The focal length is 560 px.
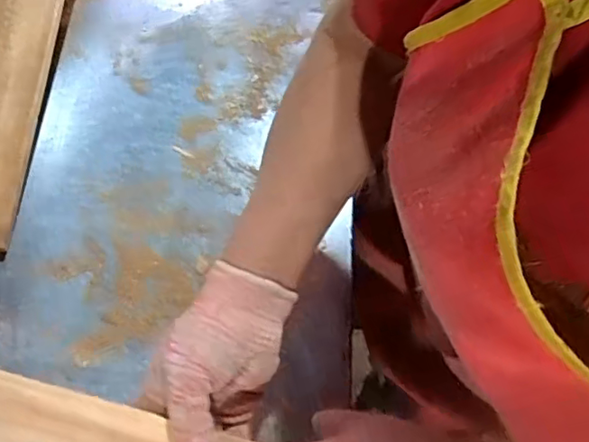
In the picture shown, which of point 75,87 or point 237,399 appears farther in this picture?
point 75,87

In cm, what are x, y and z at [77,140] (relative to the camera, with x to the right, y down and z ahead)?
(-26.8, -9.9, 65.4)

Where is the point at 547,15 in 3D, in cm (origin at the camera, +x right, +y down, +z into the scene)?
(9.1, -7.6, 22.1)

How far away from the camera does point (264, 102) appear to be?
27.75 inches

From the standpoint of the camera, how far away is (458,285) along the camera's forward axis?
0.871 feet

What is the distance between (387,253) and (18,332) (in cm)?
44.9

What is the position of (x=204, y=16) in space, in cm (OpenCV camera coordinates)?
(-12.4, -28.1, 74.6)

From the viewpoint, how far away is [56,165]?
641 millimetres

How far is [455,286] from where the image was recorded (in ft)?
0.884

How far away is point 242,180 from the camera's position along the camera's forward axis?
65.5 centimetres

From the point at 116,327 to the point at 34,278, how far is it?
107 millimetres

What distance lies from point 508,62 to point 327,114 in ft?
0.600

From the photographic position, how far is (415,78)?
0.963 ft

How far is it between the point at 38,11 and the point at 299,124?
0.416 metres

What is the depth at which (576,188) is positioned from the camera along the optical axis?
22.7 centimetres

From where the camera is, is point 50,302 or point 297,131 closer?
point 297,131

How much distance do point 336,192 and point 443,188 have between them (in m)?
0.166

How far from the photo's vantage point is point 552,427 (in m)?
0.272

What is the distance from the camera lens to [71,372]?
54.6cm

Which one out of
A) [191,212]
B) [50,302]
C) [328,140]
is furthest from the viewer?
[191,212]

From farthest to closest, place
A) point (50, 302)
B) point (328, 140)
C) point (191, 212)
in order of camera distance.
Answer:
point (191, 212) > point (50, 302) > point (328, 140)

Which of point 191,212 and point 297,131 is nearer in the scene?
point 297,131

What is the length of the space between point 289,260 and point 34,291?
31.4cm
